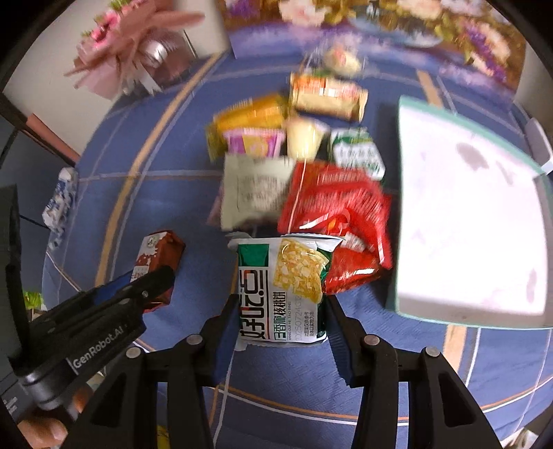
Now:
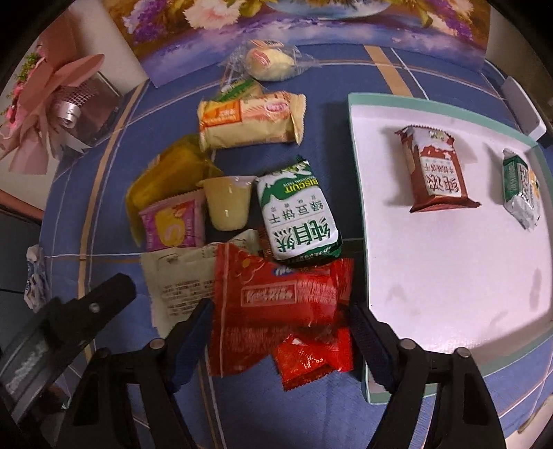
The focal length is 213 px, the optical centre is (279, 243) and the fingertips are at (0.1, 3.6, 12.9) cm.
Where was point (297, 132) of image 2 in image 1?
[360, 112]
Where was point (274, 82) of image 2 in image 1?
[343, 80]
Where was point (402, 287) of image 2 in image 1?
[423, 233]
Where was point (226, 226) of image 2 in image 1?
[300, 155]
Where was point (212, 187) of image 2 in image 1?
[298, 126]
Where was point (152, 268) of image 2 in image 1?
[235, 164]
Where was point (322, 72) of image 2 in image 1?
[380, 82]
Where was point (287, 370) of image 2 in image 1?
[331, 274]
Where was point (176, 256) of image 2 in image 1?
[261, 158]
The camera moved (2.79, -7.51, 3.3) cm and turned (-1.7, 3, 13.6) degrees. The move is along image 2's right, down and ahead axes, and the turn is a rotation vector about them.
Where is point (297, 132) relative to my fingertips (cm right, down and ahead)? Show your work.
Same point in image 1: (360, 112)
Lens distortion: too large to triangulate
Estimated depth ≈ 15.2 cm
Right of the camera ≈ 1.4 cm
Down from the camera ≈ -8.8 cm
From the fingertips = (right, down, depth) - fingertips = (1.4, -8.8, 15.2) - (0.1, 3.6, 12.9) = (1.3, -12.4, 2.3) cm
Between the fingers? no
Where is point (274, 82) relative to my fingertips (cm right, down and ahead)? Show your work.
Same point in image 1: (343, 80)
Lens distortion: too large to triangulate
Estimated depth ≈ 19.7 cm
Right of the camera ≈ -0.6 cm
Down from the camera ≈ -18.8 cm
From the fingertips = (right, down, depth) - fingertips = (-0.6, -18.8, 19.7) - (0.1, 3.6, 12.9) = (-0.7, -22.4, 6.8) cm
Between the fingers? no
